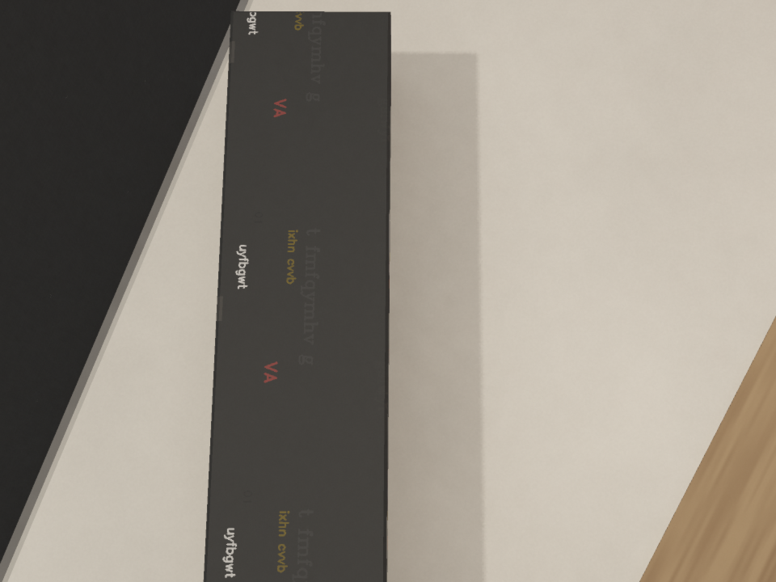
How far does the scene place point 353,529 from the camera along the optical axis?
268mm

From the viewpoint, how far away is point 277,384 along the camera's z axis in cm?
27.7

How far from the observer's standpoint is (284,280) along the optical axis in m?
0.283

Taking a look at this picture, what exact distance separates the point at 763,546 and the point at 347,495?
11.5cm

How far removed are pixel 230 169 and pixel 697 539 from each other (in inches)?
6.12

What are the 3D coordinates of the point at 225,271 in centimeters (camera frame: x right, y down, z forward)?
(-4.0, -0.5, 28.4)

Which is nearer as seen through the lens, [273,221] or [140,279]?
[273,221]

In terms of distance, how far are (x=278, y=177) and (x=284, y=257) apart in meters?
0.021

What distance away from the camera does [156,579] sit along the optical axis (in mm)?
302

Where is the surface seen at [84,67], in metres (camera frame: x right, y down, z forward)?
(-0.222, -0.163, 0.839)

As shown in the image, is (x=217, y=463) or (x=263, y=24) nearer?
(x=217, y=463)

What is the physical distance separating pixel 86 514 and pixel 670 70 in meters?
0.208

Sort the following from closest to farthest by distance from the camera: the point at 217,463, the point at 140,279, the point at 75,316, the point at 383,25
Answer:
1. the point at 217,463
2. the point at 383,25
3. the point at 140,279
4. the point at 75,316

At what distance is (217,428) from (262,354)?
2.1 centimetres

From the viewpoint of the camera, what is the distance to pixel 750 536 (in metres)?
0.303

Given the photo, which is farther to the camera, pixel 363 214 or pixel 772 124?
pixel 772 124

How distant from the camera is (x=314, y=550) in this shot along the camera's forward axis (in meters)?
0.266

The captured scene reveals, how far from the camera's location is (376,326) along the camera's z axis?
0.919ft

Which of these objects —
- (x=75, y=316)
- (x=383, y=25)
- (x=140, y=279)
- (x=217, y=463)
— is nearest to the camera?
(x=217, y=463)

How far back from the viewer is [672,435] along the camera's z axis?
31.1 centimetres

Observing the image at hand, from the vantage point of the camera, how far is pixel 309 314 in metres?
0.281

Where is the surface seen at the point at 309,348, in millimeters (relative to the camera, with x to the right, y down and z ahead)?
(-19, 14, 279)
